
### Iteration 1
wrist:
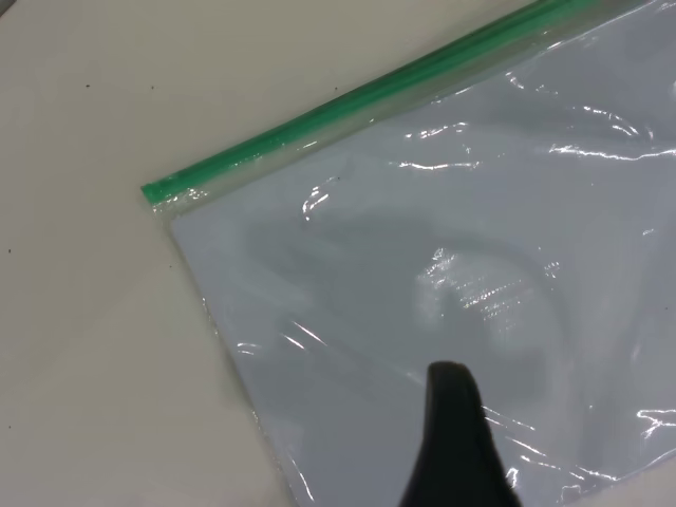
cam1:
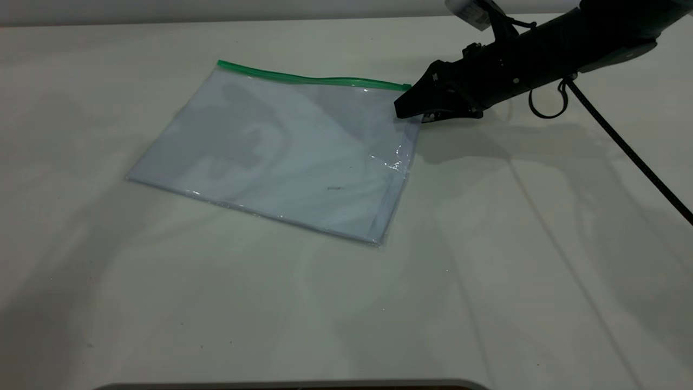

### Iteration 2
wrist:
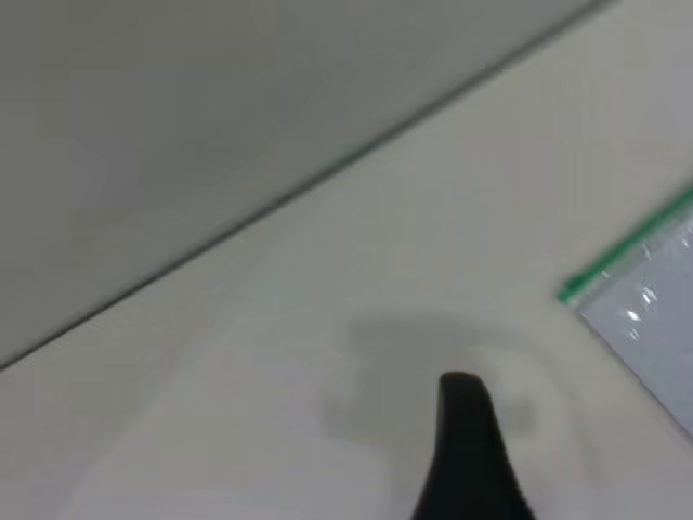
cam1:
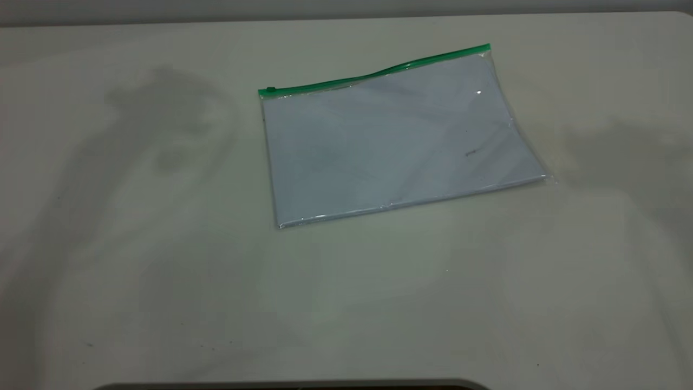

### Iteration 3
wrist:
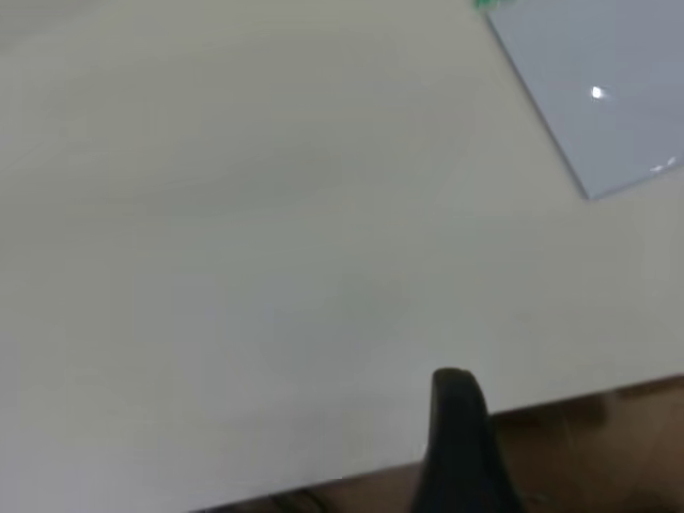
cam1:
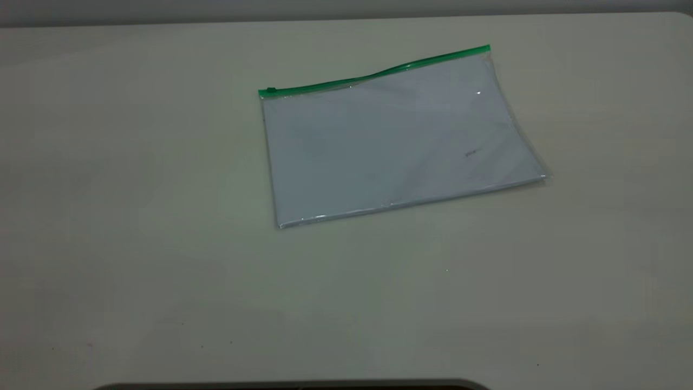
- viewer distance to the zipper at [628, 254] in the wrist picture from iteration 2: 529 mm
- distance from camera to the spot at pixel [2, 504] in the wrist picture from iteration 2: 586 mm
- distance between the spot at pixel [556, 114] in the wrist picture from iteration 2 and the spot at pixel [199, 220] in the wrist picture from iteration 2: 308 mm
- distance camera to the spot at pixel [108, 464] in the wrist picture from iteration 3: 525 mm
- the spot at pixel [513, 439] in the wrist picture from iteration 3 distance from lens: 1231 mm
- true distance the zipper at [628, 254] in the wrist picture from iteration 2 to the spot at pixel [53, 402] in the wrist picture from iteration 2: 504 mm
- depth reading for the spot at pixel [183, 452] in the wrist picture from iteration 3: 526 mm
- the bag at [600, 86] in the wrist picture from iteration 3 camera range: 606 mm
